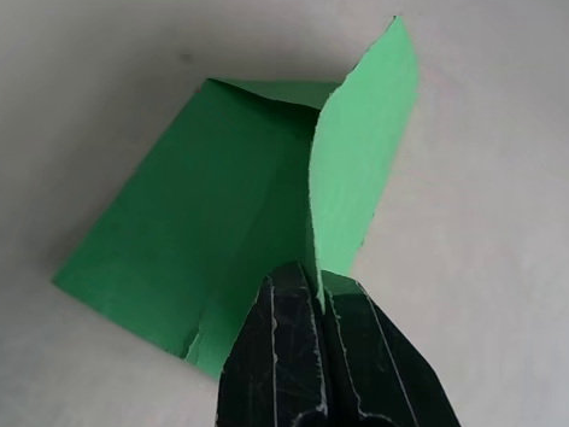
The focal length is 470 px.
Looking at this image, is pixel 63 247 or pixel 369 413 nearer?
pixel 369 413

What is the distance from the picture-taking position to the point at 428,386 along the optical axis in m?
0.063

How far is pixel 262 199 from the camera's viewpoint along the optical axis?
0.138 meters

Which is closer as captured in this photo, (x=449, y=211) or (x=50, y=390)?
(x=50, y=390)

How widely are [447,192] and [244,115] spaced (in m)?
0.086

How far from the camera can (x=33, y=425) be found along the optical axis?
97 mm

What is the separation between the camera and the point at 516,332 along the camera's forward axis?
17.2 centimetres

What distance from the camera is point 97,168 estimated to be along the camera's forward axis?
125 millimetres

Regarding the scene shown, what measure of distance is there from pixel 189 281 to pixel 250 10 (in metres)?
0.105

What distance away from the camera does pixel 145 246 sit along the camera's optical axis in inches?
4.77

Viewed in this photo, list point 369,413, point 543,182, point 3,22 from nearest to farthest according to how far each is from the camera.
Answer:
point 369,413 < point 3,22 < point 543,182

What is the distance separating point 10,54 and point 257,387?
0.114m

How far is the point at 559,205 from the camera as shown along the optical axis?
8.47 inches

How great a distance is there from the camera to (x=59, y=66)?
0.130 meters

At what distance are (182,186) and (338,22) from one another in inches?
4.20

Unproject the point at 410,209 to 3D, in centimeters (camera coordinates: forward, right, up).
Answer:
(17.1, 4.5, 0.1)

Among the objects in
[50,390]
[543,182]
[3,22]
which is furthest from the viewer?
[543,182]

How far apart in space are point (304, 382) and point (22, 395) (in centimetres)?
7.1

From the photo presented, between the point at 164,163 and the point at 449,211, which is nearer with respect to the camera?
the point at 164,163

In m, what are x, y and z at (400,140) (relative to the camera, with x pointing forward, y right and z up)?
(0.181, 0.044, 0.028)

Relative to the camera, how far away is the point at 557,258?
0.200 metres

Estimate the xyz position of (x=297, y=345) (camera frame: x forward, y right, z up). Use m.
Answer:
(0.067, 0.002, -0.019)
